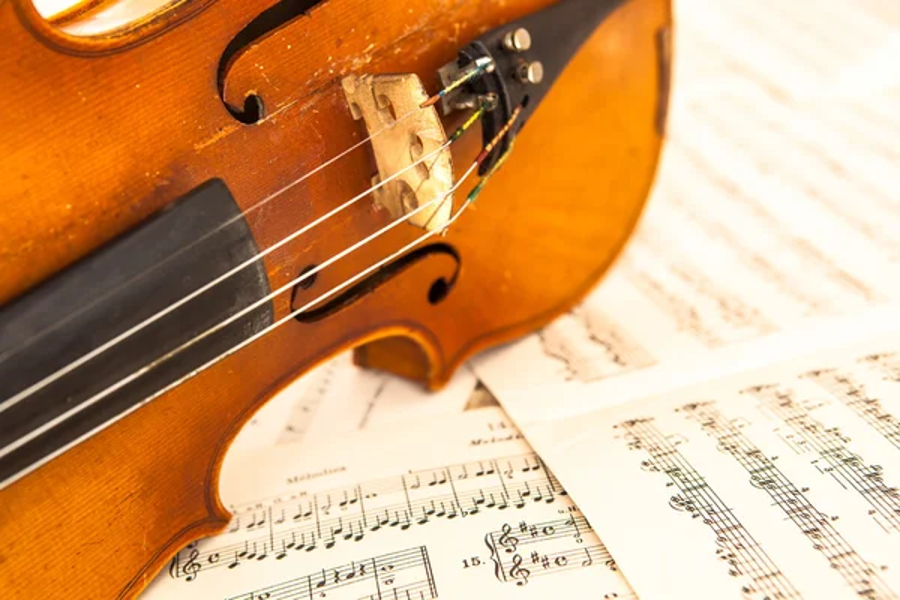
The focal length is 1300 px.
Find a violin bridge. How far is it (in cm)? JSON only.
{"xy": [404, 146], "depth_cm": 38.3}
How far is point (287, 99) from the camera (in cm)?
37.0
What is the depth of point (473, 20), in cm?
40.6
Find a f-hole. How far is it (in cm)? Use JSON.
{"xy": [384, 278], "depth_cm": 41.1}
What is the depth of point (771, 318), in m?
0.476
